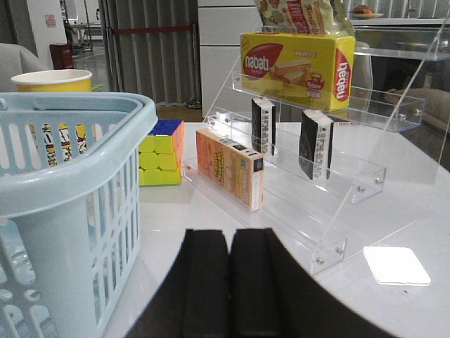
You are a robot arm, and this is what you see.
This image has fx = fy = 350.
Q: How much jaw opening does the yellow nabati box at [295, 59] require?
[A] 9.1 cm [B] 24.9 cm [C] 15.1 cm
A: A
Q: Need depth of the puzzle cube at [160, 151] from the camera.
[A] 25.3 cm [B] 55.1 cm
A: B
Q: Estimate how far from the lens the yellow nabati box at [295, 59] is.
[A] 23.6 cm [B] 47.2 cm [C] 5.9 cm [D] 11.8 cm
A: B
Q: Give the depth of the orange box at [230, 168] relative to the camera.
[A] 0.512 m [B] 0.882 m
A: A
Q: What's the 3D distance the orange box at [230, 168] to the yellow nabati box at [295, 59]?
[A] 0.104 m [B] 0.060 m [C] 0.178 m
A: C
